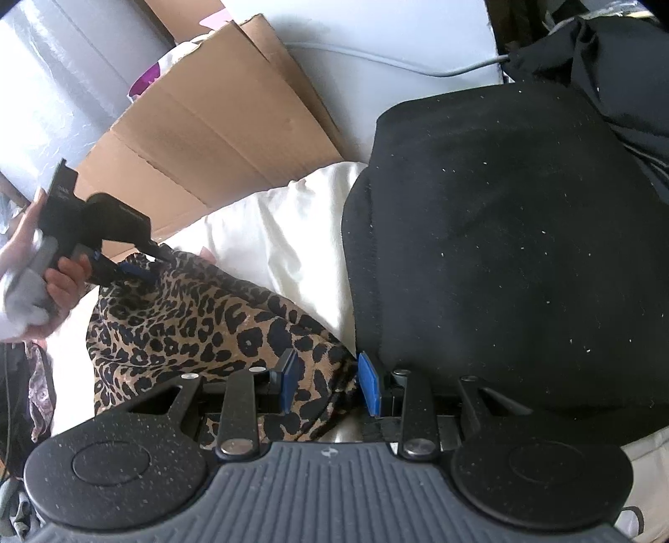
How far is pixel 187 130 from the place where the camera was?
0.311m

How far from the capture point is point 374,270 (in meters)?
0.230

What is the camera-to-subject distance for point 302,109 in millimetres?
295

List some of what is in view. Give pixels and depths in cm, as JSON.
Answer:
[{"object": "bedcover", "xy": [284, 234], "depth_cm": 30.9}, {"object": "big black garment", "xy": [502, 251], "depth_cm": 17.5}]

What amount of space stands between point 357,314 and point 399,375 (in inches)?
5.14

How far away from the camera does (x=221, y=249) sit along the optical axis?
35.9 centimetres

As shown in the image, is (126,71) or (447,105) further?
(126,71)

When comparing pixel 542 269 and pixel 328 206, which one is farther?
pixel 328 206

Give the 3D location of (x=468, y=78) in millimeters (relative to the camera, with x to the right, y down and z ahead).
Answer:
(142, -226, 256)

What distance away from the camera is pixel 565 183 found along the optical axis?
6.78 inches

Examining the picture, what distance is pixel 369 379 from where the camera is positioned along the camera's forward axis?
108 mm

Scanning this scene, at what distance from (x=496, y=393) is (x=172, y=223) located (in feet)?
1.855

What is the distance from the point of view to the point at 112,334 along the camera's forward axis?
0.301 metres

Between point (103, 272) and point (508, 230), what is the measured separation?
360 millimetres

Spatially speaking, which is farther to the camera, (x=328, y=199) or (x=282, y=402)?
(x=328, y=199)

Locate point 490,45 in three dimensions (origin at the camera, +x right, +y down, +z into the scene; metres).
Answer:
(0.166, -0.263, 0.226)

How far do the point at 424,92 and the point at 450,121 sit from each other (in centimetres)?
7.2

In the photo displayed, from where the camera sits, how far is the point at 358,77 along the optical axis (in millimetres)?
281
